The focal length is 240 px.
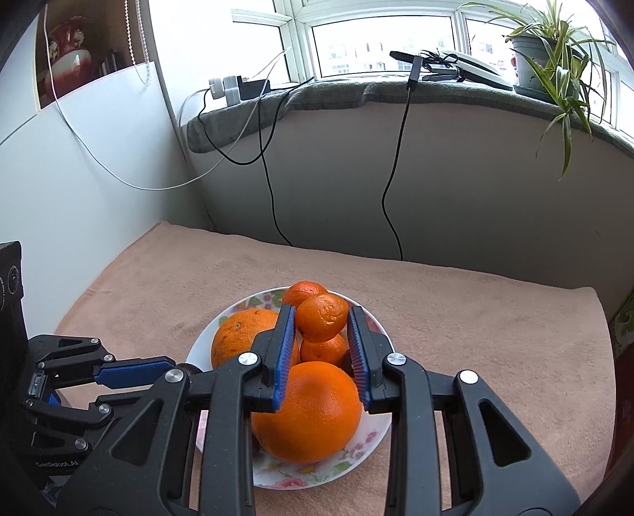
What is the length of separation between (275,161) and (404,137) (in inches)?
8.88

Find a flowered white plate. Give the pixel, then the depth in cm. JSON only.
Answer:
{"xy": [373, 437], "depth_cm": 11.8}

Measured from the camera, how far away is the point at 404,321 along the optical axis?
0.21 m

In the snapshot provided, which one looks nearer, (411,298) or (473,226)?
(411,298)

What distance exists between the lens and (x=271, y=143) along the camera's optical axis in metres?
0.39

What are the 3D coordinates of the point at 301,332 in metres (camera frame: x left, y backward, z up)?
(0.008, -0.117, -0.041)

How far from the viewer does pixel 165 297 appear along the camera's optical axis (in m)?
0.29

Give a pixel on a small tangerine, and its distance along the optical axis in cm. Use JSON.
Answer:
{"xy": [322, 318], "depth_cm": 11.3}

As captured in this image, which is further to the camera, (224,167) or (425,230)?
(224,167)

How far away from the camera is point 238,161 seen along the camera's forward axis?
447 millimetres

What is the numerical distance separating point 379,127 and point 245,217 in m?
0.37

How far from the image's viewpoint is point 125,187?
390mm

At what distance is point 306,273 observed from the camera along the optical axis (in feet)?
0.94

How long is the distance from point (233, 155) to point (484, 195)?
0.45m

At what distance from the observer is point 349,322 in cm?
11.1

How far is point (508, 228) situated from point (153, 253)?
2.050 ft

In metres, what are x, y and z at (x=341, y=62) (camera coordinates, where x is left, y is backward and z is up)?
(-0.108, -0.871, 0.862)

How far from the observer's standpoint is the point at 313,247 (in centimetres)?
50.6

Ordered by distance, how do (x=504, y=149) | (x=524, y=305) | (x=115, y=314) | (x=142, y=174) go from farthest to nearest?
(x=142, y=174)
(x=115, y=314)
(x=504, y=149)
(x=524, y=305)
